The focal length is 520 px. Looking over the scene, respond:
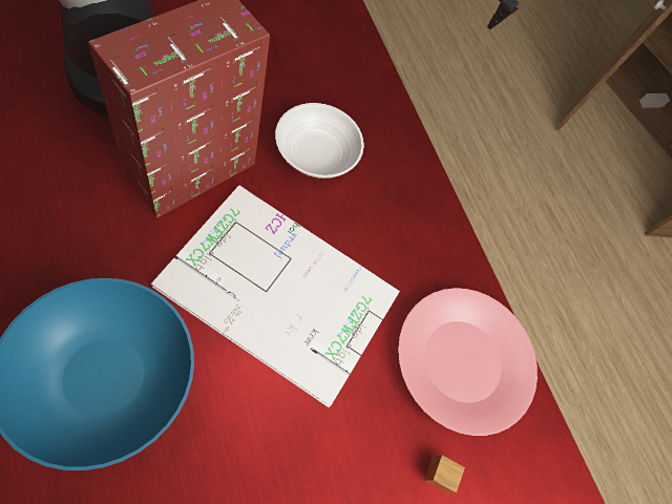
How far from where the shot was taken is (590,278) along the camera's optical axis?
164.6cm

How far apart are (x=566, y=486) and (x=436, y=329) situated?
8.98 inches

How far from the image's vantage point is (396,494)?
1.824 feet

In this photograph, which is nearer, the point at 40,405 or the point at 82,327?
the point at 40,405

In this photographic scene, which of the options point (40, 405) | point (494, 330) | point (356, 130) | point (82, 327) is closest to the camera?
point (40, 405)

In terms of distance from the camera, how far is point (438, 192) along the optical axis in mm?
731

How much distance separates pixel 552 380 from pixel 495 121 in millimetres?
906

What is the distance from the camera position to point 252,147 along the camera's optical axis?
2.120ft

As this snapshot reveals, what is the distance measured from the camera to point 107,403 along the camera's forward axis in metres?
0.531

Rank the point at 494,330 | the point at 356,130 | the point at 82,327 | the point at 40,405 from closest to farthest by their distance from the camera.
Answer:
the point at 40,405 < the point at 82,327 < the point at 494,330 < the point at 356,130

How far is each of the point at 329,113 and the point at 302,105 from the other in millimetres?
39

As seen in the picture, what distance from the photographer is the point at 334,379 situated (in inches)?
22.90

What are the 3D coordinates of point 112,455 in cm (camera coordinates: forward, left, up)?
(48.4, 20.7, -18.9)

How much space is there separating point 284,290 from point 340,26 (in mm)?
460

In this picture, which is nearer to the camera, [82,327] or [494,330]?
[82,327]

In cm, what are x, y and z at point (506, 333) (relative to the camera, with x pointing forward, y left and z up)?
(64.8, -21.2, -10.1)

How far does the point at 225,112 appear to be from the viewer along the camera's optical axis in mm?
546

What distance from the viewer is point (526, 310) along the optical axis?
1.550 meters

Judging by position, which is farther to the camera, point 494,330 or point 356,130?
point 356,130

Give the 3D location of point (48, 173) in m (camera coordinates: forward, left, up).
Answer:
(0.623, 0.344, 0.094)

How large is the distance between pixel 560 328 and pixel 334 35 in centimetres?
114.3

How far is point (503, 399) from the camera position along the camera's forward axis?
2.015ft

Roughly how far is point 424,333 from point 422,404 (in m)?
0.088
